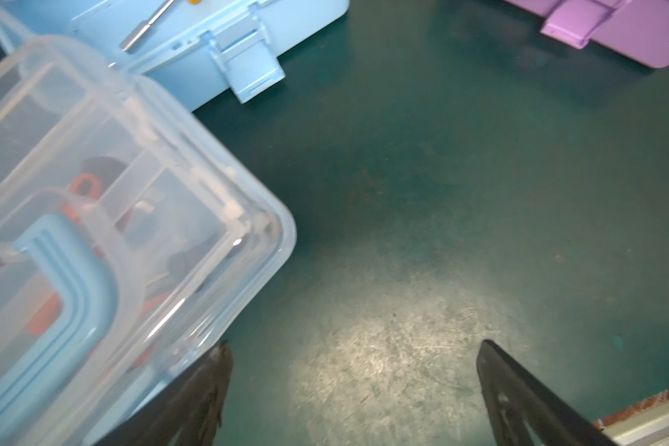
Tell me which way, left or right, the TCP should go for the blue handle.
Left
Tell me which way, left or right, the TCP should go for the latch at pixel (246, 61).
Left
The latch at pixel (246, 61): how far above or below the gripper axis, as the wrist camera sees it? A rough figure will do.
Up: 0.10 meters
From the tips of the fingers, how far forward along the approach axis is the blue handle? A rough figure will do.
0.02 meters
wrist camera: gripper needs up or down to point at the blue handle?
Up
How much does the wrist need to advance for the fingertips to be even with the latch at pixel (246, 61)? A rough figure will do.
0.18 meters
